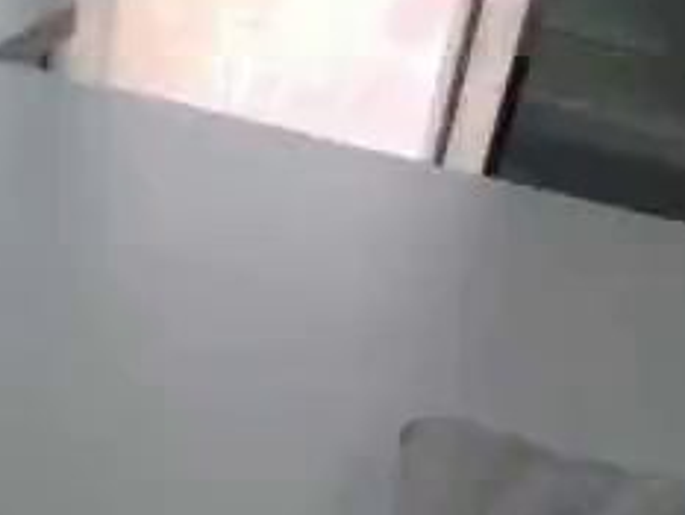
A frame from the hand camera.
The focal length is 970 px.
Prompt: What distance is there between the point at x=595, y=248 and the point at x=89, y=195 in cm? Number only.
Response: 24.8

Prompt: Please determine whether the point at x=89, y=195 is closer to the camera than the point at x=595, y=248. (Y/N)
Response: Y.

Prompt: How much is the distance from the point at x=642, y=233 to the point at x=489, y=322 in cm? Number only.
Response: 18.4

Prompt: Estimate the camera's range to the point at x=489, y=322. Use cm. Number only.
Response: 38.8

Prompt: What depth would a depth sensor at the camera report for the point at x=610, y=113 in cm? Number only.
Response: 110.8

Prompt: Which is closer to where the photo was taken from, the point at x=642, y=233 or the point at x=183, y=354?
Response: point at x=183, y=354

Prompt: how far away is the point at x=627, y=225 from the camera in this shot
Use cm. Number only.
Response: 54.4

